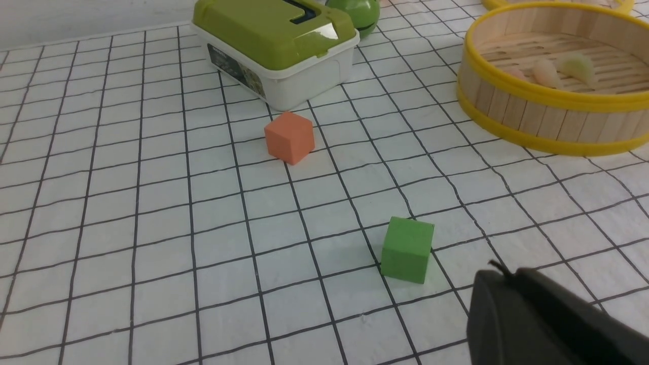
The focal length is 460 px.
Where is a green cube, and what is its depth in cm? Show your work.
Location: (408, 236)
Opposite edges: (400, 279), (412, 220)
Span in the image = sqrt((412 - 400)^2 + (279 - 220)^2) = 60 px
Actual span ≈ 4.7 cm
Distance = focal length * actual span / span in the image = 460 * 4.7 / 60 = 36.0 cm
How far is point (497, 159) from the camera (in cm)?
45.8
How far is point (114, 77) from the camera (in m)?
0.617
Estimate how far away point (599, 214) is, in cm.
39.9
